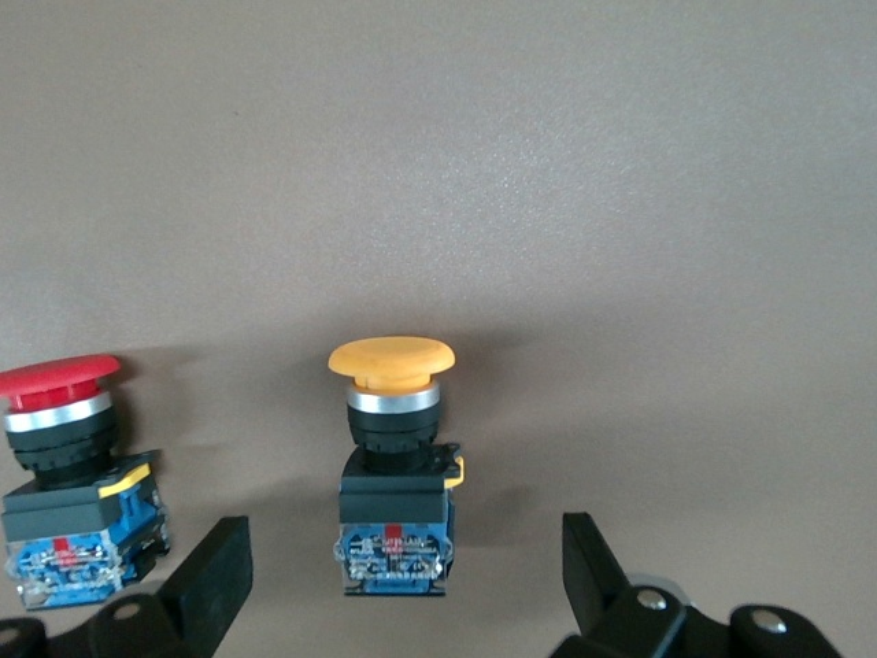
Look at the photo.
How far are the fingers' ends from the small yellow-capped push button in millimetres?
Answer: 51
